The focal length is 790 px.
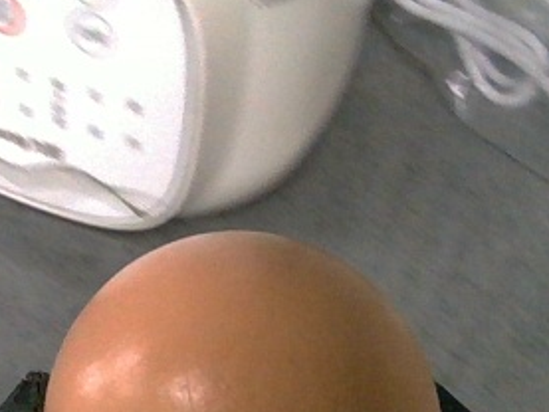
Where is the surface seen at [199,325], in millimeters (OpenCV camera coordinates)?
(-7, 12, 77)

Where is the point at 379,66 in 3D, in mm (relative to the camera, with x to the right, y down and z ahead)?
(59, -81, 473)

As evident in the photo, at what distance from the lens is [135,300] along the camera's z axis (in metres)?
0.081

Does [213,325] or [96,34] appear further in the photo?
[96,34]

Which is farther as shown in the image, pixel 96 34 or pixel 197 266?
pixel 96 34

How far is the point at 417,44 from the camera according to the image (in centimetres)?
48.0

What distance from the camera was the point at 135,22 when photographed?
0.832 ft

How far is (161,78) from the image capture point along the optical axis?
0.873ft

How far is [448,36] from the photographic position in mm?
474

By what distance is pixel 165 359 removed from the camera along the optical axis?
7.5 cm

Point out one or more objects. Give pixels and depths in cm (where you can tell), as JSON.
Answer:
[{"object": "white cable", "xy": [498, 62]}, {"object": "white machine", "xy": [104, 32], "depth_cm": 25.9}]

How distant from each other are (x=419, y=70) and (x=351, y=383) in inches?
16.35

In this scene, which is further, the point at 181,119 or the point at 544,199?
the point at 544,199

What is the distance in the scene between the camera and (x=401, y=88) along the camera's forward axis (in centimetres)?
45.9

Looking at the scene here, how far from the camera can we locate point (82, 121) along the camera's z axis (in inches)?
11.35

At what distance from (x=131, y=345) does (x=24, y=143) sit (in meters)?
0.246

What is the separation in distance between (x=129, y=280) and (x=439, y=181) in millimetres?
335

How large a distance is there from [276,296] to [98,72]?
0.208 meters
